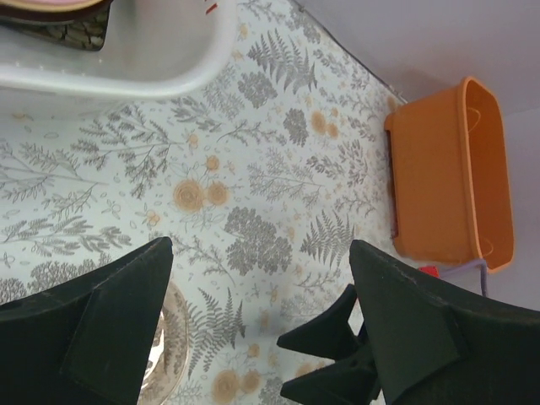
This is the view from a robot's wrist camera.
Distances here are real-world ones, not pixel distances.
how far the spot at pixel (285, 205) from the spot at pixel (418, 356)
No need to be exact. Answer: 42 cm
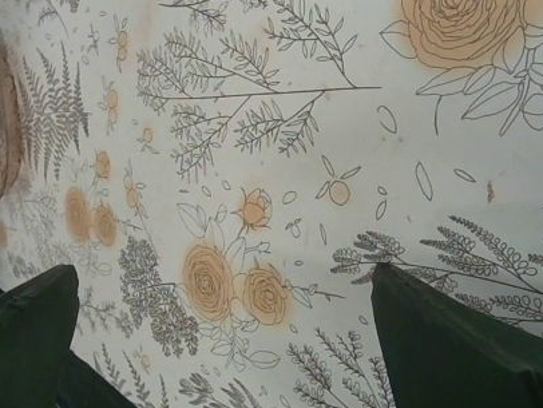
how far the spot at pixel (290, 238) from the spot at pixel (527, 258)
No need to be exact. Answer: 9 cm
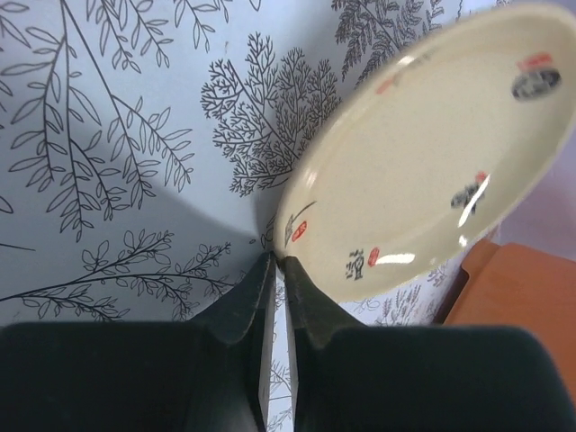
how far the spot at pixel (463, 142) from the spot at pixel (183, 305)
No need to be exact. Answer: 17 cm
